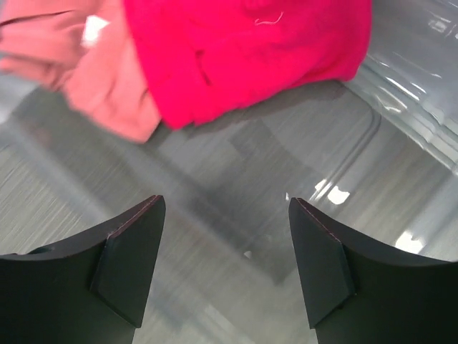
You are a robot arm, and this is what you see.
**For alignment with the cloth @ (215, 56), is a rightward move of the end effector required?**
no

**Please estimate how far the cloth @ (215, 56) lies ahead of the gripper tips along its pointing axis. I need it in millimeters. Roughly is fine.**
161 mm in the pointing direction.

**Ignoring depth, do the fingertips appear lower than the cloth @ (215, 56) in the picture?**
Yes.

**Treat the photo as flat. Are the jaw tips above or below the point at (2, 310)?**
In the photo, the jaw tips are above the point at (2, 310).

